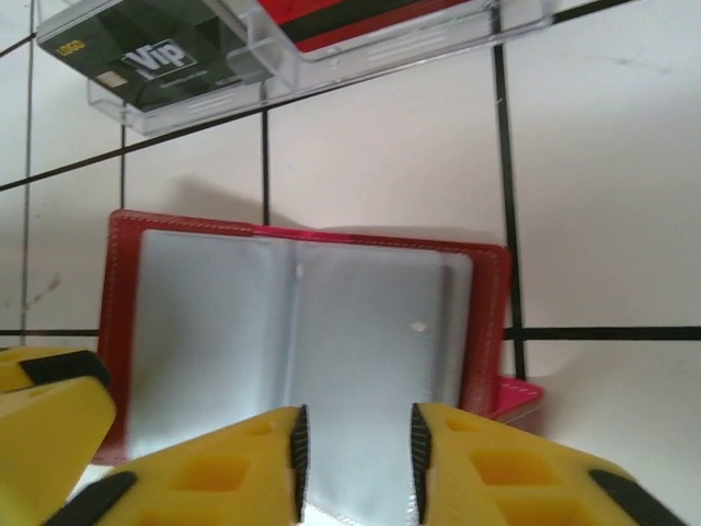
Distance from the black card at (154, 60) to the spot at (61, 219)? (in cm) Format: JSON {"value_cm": 13.7}
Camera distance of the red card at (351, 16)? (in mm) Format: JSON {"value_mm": 159}
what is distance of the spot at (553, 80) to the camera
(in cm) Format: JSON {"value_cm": 13.6}
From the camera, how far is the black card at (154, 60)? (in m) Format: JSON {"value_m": 0.182}
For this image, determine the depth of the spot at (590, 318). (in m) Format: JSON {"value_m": 0.128}
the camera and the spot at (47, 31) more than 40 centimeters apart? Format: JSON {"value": false}
